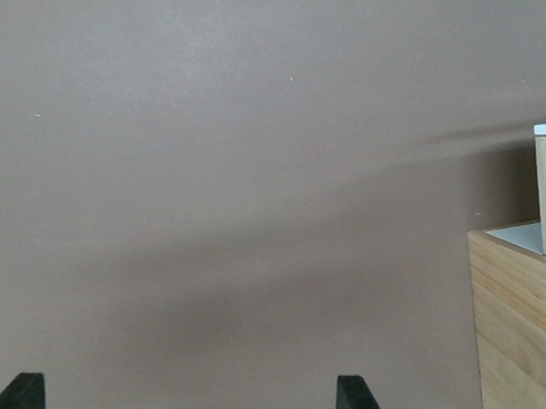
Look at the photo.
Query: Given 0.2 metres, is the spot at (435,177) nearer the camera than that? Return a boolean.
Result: False
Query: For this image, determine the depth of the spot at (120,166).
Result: Around 0.548 metres.
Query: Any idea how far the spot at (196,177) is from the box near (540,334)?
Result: Around 0.381 metres.
